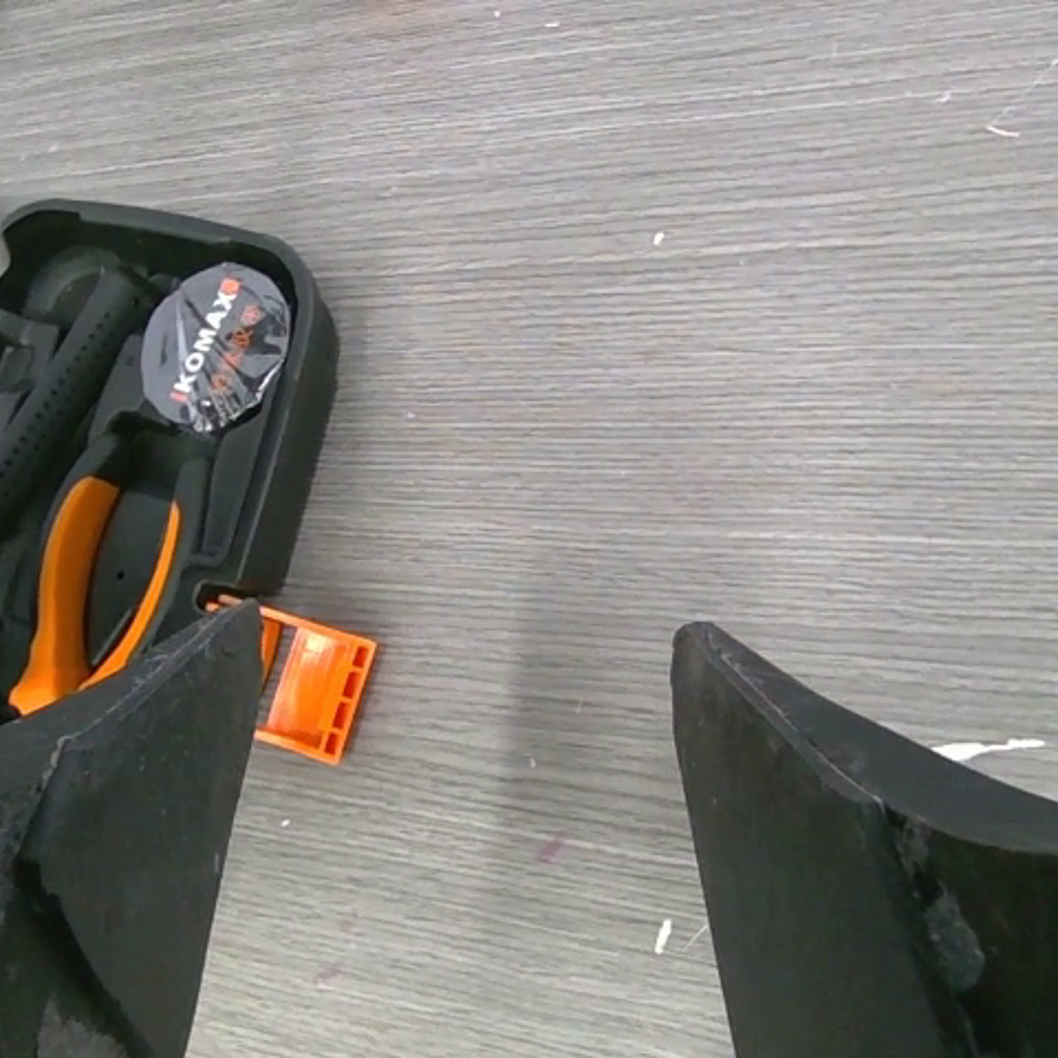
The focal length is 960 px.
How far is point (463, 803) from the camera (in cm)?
26.3
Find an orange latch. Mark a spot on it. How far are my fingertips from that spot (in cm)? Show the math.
Where the fingertips would meet: at (462, 640), depth: about 14.9 cm
Orange latch: at (329, 655), depth: about 27.9 cm
Ahead = object depth - fingertip depth = 27.9 - 14.9 = 13.0 cm
Right of the fingertips: about -4.1 cm
Down from the fingertips: about 1.9 cm
Total distance = sqrt(ahead^2 + right^2 + down^2) = sqrt(13.0^2 + (-4.1)^2 + 1.9^2) = 13.8 cm
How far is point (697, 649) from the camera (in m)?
0.134
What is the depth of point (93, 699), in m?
0.106
